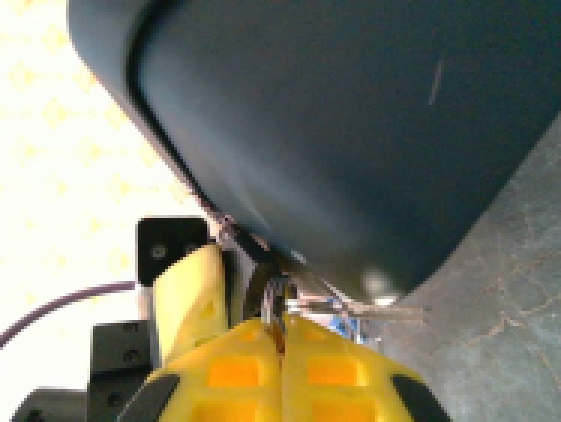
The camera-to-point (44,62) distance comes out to 0.650 m.
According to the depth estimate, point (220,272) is 0.109 m from the camera.
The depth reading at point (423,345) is 0.233 m.
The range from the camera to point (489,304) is 0.162 m.
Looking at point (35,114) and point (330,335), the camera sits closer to point (330,335).
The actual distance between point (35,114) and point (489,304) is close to 0.787 m.
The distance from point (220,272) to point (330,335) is 0.043 m.
